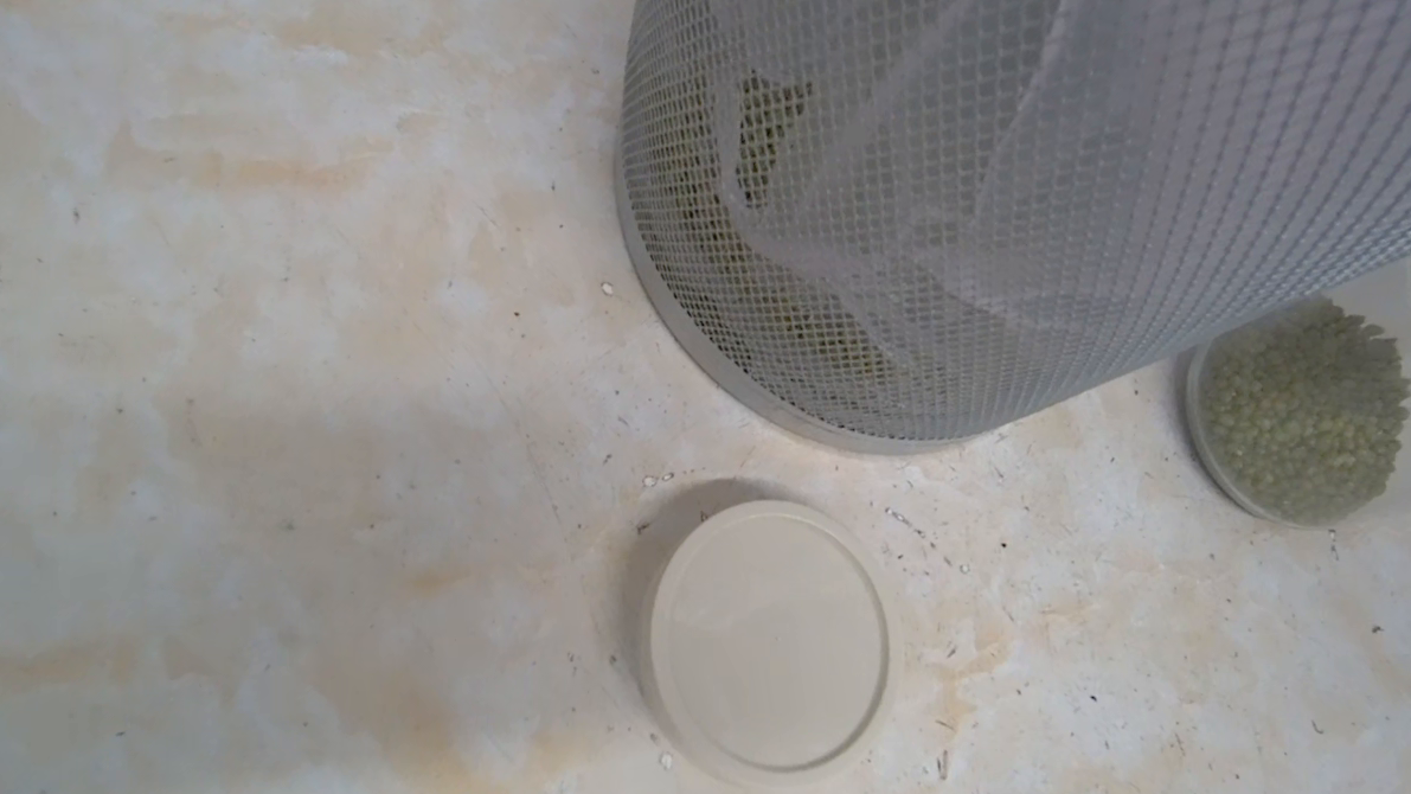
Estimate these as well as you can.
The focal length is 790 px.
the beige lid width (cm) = 7.8
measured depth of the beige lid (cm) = 24.1
